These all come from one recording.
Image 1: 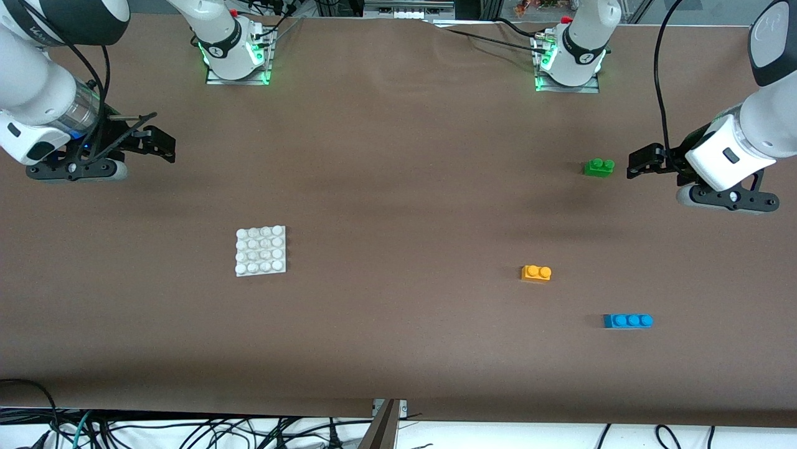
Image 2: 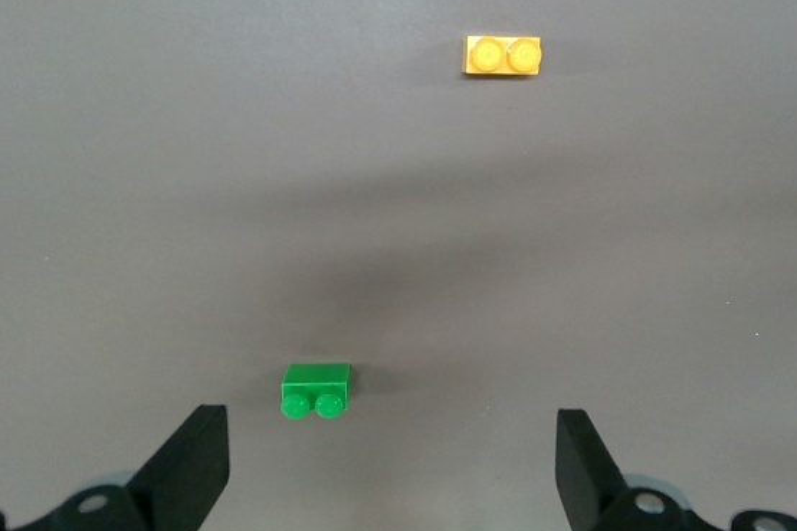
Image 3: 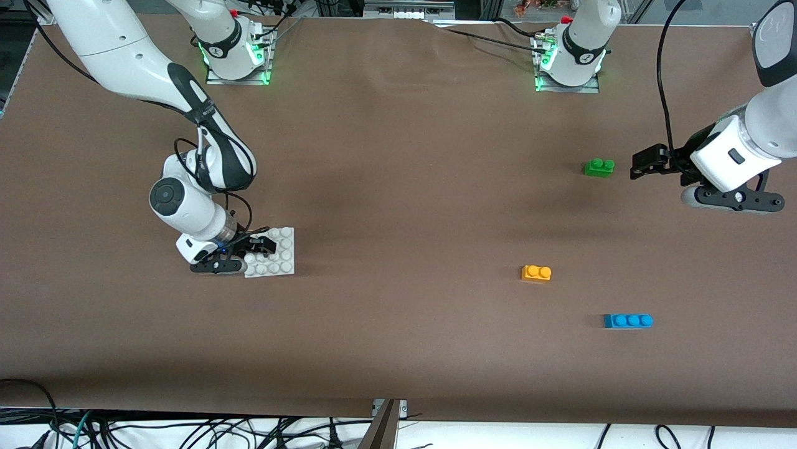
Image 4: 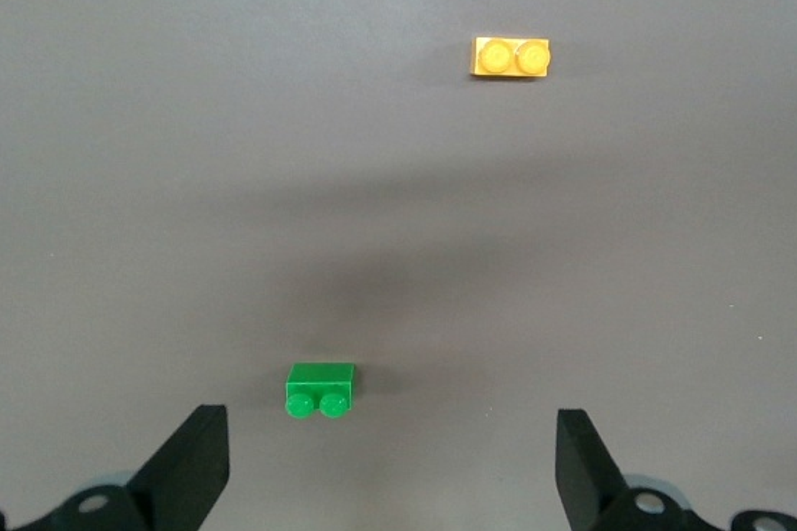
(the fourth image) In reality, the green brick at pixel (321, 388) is 66 millimeters wide.
